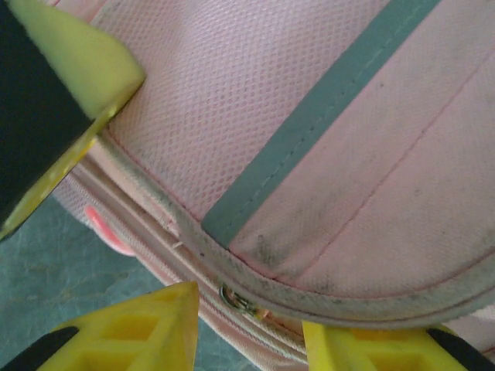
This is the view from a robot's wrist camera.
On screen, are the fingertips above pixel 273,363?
yes
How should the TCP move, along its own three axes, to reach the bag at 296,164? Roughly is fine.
right 1 cm / up 4 cm / forward 1 cm
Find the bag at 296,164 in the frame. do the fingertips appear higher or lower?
lower
